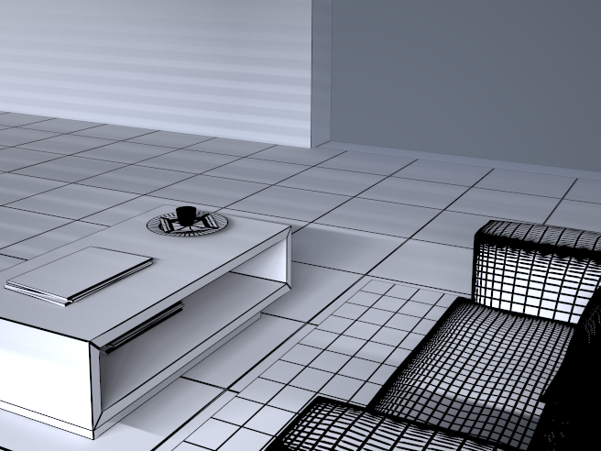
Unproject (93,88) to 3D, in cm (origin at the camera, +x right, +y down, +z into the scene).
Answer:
(-192, -127, 748)

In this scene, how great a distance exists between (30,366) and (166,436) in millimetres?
471

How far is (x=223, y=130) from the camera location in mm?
6929

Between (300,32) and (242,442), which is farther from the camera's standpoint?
(300,32)

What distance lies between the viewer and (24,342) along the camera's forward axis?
253cm

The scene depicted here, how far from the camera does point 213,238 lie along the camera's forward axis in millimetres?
3243

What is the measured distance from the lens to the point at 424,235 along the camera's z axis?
450cm

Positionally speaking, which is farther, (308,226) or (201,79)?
(201,79)

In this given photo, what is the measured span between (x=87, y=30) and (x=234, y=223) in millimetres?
4608

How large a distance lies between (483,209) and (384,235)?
2.69ft

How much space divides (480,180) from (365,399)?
10.2 ft

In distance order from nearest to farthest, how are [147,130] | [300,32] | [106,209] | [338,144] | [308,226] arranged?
[308,226], [106,209], [300,32], [338,144], [147,130]

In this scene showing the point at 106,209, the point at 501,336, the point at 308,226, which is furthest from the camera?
the point at 106,209

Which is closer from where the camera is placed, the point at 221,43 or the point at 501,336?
the point at 501,336

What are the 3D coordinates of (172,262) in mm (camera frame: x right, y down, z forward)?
(-461, 129, 2993)

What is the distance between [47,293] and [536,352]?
5.07ft

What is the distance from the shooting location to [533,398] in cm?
226

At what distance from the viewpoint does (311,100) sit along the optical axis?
6.45 meters

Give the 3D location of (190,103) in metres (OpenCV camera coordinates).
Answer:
(-0.96, -1.07, 7.01)

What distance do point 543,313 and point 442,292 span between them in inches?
39.1

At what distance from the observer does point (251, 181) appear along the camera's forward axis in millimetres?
5586

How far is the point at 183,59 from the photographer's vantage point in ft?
22.7

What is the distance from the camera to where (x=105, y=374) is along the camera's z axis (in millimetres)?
2722
